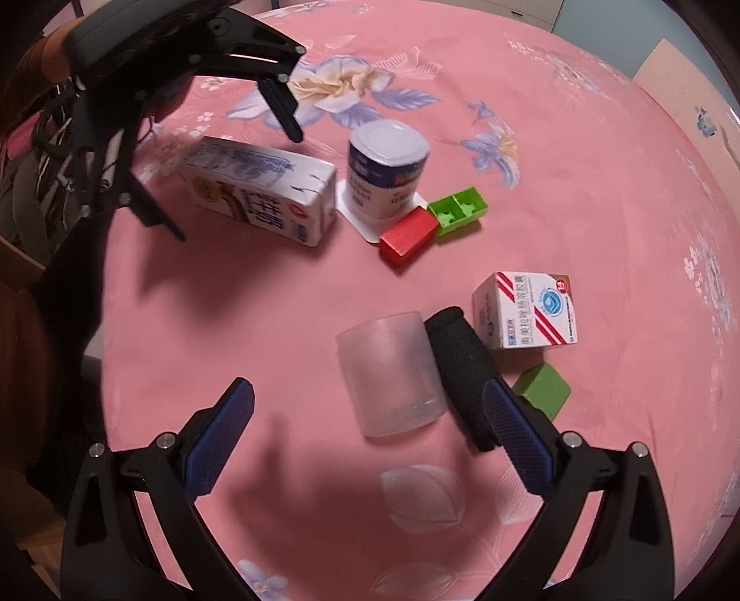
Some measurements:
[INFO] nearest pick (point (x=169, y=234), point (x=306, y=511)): point (x=306, y=511)
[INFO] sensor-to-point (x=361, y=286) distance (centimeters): 18.0
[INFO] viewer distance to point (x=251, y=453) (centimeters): 14.0
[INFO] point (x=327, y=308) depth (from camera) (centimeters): 17.3
